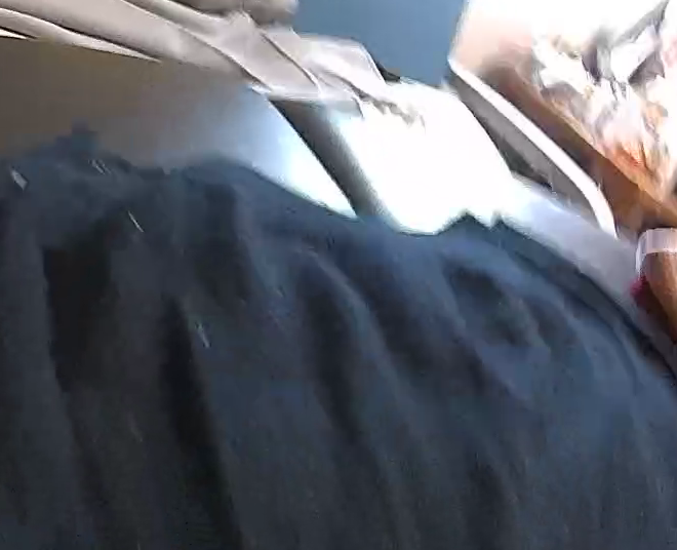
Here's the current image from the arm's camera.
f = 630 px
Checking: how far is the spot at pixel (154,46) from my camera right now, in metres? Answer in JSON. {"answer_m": 0.689}
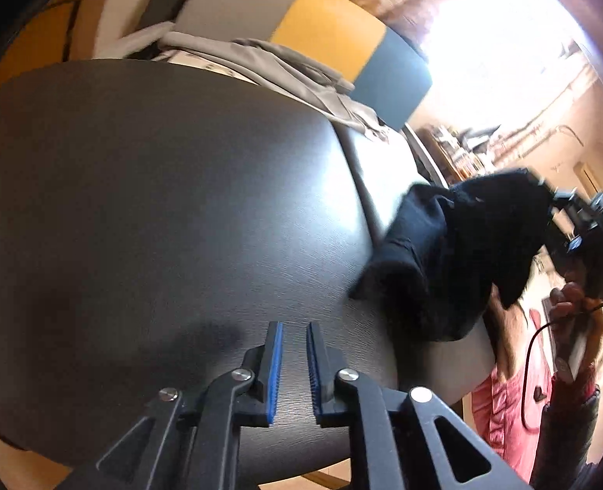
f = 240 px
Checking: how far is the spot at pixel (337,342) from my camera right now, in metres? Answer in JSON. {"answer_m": 0.197}
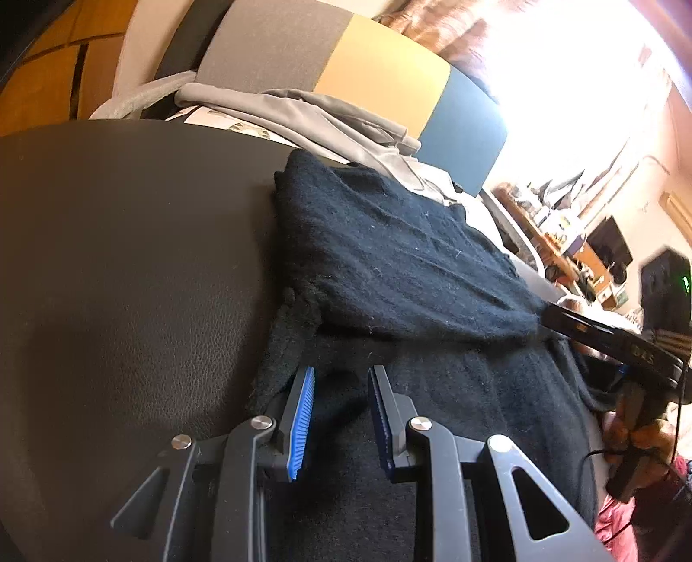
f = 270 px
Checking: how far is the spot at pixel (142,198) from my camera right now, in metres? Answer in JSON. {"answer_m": 0.147}
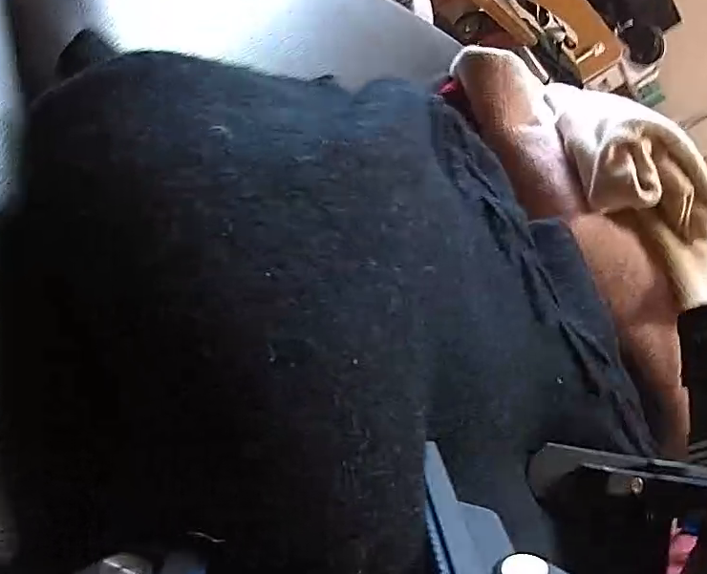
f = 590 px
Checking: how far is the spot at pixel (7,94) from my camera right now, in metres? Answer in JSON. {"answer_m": 0.152}
